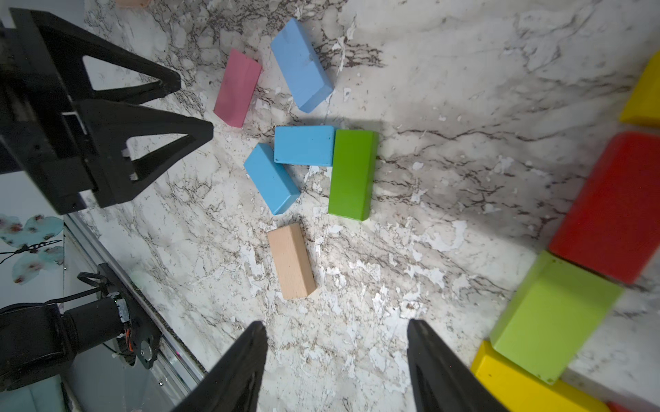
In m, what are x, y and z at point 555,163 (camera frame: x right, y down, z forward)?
(0.123, -0.021, 0.127)

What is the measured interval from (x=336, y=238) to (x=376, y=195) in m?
0.049

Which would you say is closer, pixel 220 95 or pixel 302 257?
pixel 302 257

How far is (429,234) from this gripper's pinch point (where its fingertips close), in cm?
9.9

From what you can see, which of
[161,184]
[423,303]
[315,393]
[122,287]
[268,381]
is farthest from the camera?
[122,287]

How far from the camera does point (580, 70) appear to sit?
119 millimetres

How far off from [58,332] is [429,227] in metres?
0.485

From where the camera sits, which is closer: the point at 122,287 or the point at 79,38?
the point at 79,38

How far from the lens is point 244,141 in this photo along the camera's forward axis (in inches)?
9.34

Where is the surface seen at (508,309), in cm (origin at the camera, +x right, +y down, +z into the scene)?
(10.5, 5.8, 13.6)

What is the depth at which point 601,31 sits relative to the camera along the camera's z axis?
4.52 inches

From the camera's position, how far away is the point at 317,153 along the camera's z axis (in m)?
0.181

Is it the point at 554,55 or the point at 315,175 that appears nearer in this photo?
the point at 554,55

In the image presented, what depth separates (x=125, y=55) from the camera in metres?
0.158

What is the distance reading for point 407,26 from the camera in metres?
0.156

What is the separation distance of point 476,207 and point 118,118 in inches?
8.40

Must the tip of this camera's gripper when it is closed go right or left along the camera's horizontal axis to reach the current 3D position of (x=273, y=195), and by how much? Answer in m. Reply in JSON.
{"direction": "left", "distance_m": 0.053}

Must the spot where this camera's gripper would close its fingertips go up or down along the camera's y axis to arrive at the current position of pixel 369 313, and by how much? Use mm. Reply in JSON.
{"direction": "down", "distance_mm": 32}

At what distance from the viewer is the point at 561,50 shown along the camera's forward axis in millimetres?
122

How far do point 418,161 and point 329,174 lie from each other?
7.0cm

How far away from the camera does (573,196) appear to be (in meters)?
0.125

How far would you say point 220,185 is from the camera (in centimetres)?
26.0

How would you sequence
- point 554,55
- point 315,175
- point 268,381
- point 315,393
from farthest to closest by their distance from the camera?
point 268,381 → point 315,393 → point 315,175 → point 554,55

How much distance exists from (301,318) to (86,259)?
529 mm

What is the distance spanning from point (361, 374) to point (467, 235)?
0.454 feet

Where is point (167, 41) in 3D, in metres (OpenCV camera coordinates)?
(-0.203, -0.188, 0.285)

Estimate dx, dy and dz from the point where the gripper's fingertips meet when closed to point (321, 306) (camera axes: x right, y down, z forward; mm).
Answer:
(-10, 35, 114)
